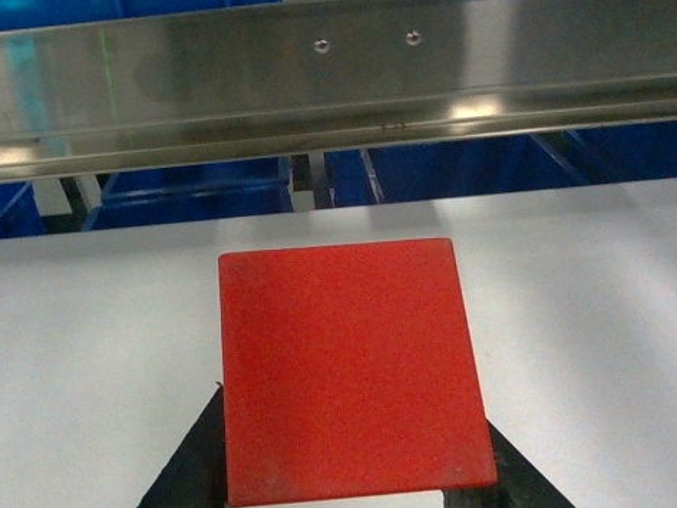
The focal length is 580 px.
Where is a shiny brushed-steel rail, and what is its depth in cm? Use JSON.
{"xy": [251, 82], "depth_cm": 37.4}
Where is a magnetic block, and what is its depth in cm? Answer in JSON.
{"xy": [353, 372], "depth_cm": 7.4}
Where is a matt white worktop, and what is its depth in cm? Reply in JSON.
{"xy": [7, 398], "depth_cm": 38.7}
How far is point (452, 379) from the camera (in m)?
0.075
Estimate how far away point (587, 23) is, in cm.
36.6
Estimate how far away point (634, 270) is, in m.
0.431
